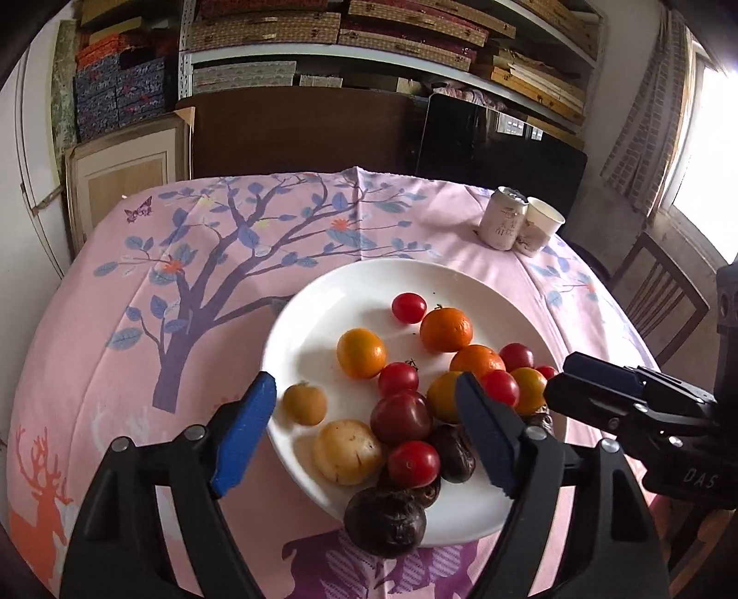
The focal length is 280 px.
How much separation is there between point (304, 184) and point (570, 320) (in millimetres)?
459

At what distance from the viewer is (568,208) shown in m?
1.17

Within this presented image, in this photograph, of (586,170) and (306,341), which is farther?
(586,170)

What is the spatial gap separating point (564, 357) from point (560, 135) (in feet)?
4.47

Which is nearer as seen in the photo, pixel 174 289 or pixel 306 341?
pixel 306 341

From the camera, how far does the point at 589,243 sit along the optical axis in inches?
45.61

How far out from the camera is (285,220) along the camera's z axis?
0.37 m

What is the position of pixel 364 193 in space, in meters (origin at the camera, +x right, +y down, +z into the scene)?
(-0.001, -0.184, 0.449)

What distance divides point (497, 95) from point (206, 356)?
4.679ft

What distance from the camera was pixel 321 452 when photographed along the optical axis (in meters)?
0.15

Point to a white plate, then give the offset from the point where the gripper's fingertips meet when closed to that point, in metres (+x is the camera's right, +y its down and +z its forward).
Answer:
(318, 318), offset (-0.038, -0.022, 0.105)

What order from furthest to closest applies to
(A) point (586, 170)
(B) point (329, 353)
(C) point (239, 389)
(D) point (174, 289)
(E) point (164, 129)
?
(A) point (586, 170), (E) point (164, 129), (D) point (174, 289), (B) point (329, 353), (C) point (239, 389)

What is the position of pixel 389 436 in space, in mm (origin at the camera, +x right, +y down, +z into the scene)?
(14, 79, 156)

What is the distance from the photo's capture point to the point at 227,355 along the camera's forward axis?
21.6cm

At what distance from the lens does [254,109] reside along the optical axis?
776 mm

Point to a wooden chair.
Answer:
(660,300)

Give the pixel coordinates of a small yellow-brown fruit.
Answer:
(305, 404)

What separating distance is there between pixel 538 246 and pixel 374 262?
0.999 feet

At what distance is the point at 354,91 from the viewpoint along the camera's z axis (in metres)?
0.81

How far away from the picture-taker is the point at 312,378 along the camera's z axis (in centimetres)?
20.8
